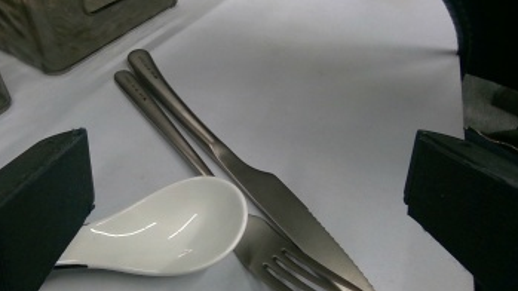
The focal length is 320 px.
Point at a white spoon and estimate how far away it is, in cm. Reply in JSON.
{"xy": [165, 238], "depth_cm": 14.0}
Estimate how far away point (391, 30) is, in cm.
32.8
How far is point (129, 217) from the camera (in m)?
0.14
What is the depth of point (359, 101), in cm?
24.1
